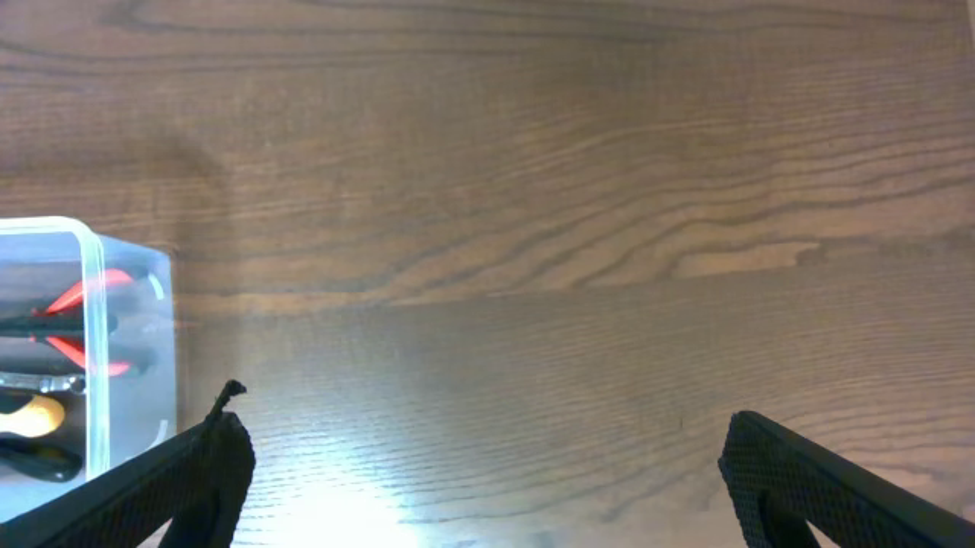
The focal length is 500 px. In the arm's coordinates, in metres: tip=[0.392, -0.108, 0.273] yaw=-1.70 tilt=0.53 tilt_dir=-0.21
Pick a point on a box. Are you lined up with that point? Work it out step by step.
Box: pixel (52, 355)
Where the gripper would land: (467, 354)
Error right in the image ≈ -0.311 m
Error up in the image ≈ -0.002 m
Image right, in the arm's axes = (cos(yaw), sin(yaw)) = (cos(-1.70), sin(-1.70)) = (-0.129, -0.992)
Image up, in the arm's axes = (-sin(yaw), cos(yaw)) = (0.992, -0.129)
Move = error right × image right + error up × image up = -0.311 × (-0.129, -0.992) + (-0.002) × (0.992, -0.129) = (0.038, 0.309) m
Goal = tip + move = (0.392, -0.108) + (0.038, 0.309) = (0.430, 0.201) m
Distance to move = √(0.038² + 0.309²) = 0.311 m
Lined up (within 0.02 m)? 0.311 ≥ 0.02, so no
